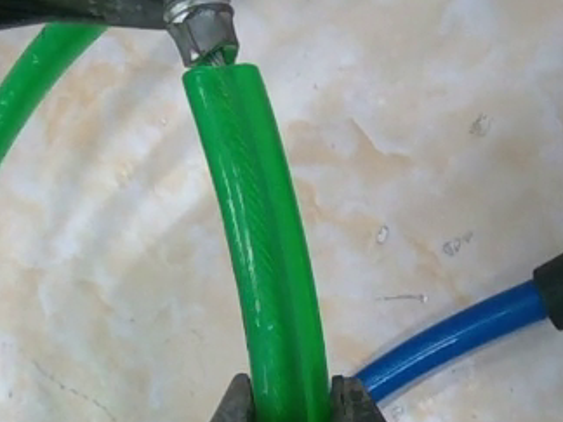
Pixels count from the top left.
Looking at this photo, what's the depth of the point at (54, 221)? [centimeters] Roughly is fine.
32 cm.
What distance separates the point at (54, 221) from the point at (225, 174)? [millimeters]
219 mm.
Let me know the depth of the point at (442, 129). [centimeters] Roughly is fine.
25 cm.
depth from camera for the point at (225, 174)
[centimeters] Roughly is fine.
12 cm.
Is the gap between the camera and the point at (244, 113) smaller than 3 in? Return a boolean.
False
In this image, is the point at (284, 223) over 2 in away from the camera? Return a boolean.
True
